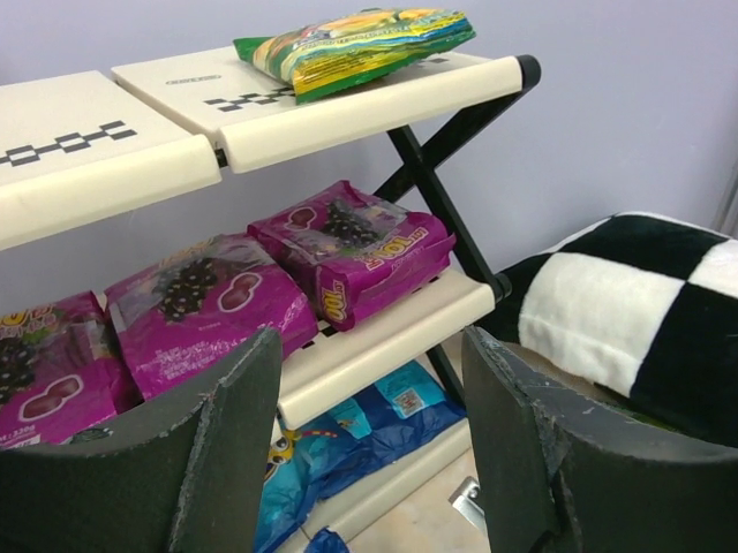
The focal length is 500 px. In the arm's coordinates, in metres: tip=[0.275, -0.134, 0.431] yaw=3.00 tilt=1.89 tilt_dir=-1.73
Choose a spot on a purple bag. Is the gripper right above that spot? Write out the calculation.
Purple bag: pixel (361, 250)
Spot straight below the gripper: (371, 340)
Offset right in the image ≈ -0.014 m
Offset up in the image ≈ 0.266 m
Image right, in the arm's axes = (cos(yaw), sin(yaw)) = (cos(3.00), sin(3.00)) = (-0.990, 0.141)
Image up, in the arm's axes = (-sin(yaw), cos(yaw)) = (-0.141, -0.990)
Move = offset right × image right + offset up × image up = -0.014 × (-0.990, 0.141) + 0.266 × (-0.141, -0.990) = (-0.024, -0.265) m
New position = tip + move = (0.275, -0.134) + (-0.024, -0.265) = (0.251, -0.399) m
Distance to move = √((-0.024)² + (-0.265)²) = 0.266 m
Lined up (within 0.02 m)? 0.266 ≥ 0.02, so no
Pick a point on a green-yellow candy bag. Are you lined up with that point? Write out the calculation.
Green-yellow candy bag: pixel (331, 57)
Spot straight below the gripper: (371, 340)
Offset right in the image ≈ -0.022 m
Offset up in the image ≈ 0.194 m
Image right, in the arm's axes = (cos(yaw), sin(yaw)) = (cos(3.00), sin(3.00)) = (-0.990, 0.141)
Image up, in the arm's axes = (-sin(yaw), cos(yaw)) = (-0.141, -0.990)
Move = offset right × image right + offset up × image up = -0.022 × (-0.990, 0.141) + 0.194 × (-0.141, -0.990) = (-0.006, -0.195) m
New position = tip + move = (0.275, -0.134) + (-0.006, -0.195) = (0.269, -0.329) m
Distance to move = √((-0.006)² + (-0.195)²) = 0.195 m
Lined up (within 0.02 m)? 0.195 ≥ 0.02, so no
